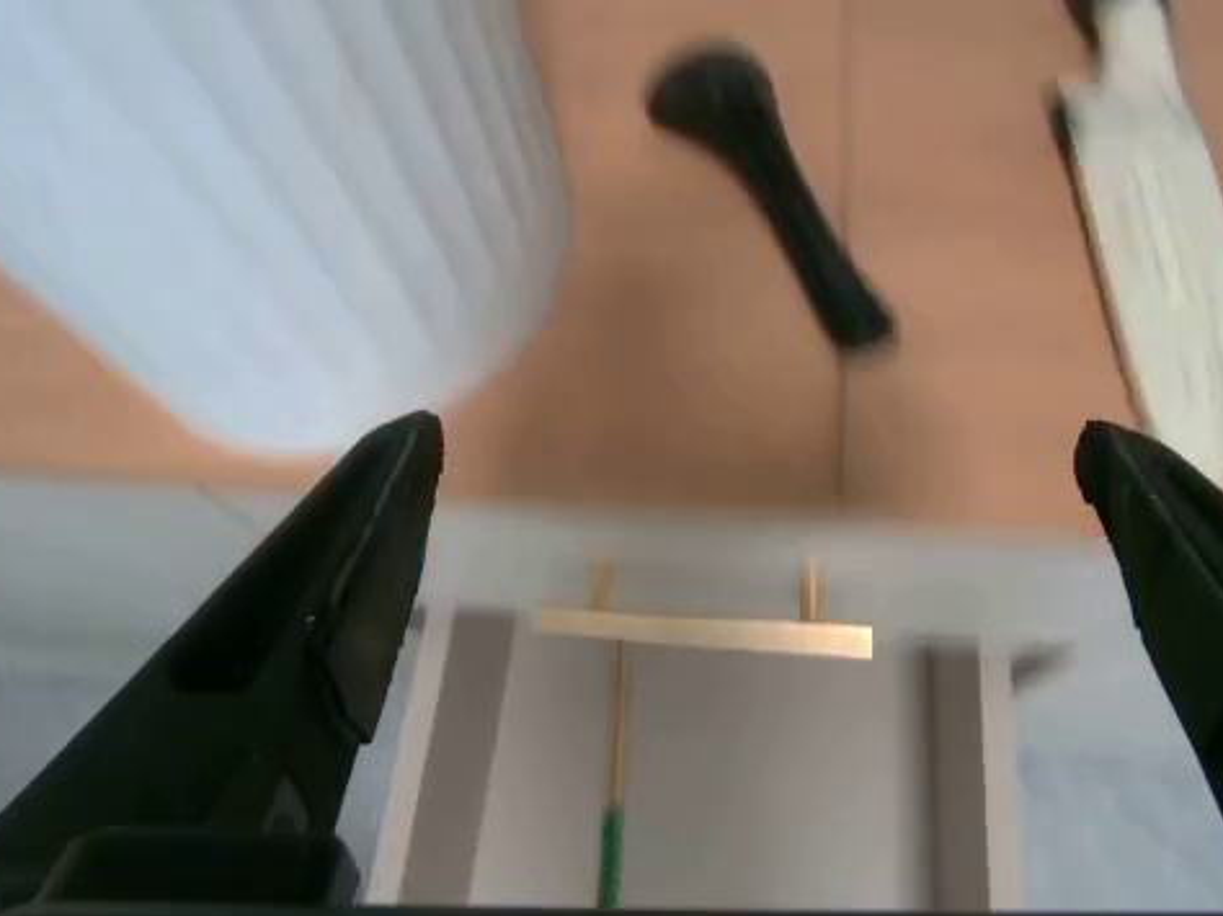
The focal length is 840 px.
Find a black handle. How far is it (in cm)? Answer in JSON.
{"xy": [710, 94], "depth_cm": 31.2}
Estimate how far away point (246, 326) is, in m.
0.220
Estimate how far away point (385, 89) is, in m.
0.180
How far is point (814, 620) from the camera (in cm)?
39.4
